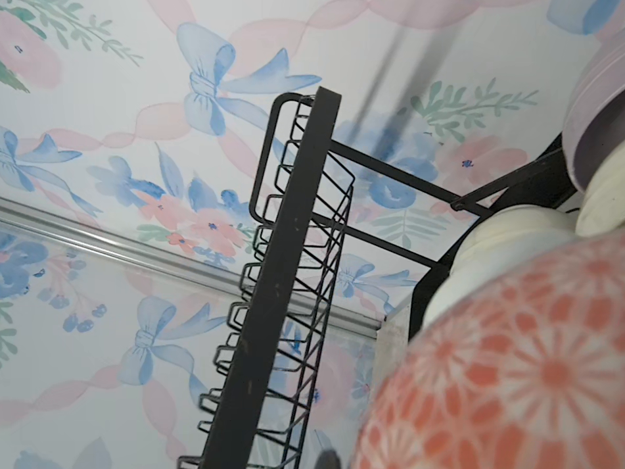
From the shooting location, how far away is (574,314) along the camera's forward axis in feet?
0.192

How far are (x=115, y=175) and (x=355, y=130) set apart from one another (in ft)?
1.245

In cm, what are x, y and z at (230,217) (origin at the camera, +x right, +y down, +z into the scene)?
(-12.1, -2.5, 69.3)

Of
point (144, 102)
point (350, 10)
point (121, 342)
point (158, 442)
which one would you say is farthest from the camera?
point (121, 342)

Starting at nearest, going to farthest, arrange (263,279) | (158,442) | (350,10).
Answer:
(263,279) → (350,10) → (158,442)

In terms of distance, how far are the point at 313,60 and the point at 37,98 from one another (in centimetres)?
37.5

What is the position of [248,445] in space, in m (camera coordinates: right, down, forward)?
(-0.026, 0.082, 0.190)

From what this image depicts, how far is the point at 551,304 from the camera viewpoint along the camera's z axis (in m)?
0.062

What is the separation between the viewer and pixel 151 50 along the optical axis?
1.612 feet

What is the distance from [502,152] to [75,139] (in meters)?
0.556

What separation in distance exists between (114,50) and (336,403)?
0.601m

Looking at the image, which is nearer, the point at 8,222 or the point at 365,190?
the point at 365,190

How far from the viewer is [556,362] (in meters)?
0.056

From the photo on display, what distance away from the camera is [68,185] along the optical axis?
73.0 cm

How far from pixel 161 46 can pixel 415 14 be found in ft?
0.883

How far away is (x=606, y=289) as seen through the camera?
2.29 inches

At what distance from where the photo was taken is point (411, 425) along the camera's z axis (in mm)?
68

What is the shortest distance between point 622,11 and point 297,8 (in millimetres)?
276

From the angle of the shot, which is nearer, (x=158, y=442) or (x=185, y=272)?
(x=158, y=442)

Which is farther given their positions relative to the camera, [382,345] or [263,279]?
[382,345]

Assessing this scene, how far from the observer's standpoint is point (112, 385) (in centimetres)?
72.8

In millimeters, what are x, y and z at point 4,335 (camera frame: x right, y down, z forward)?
(-456, 141, 724)

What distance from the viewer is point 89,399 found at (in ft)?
2.337
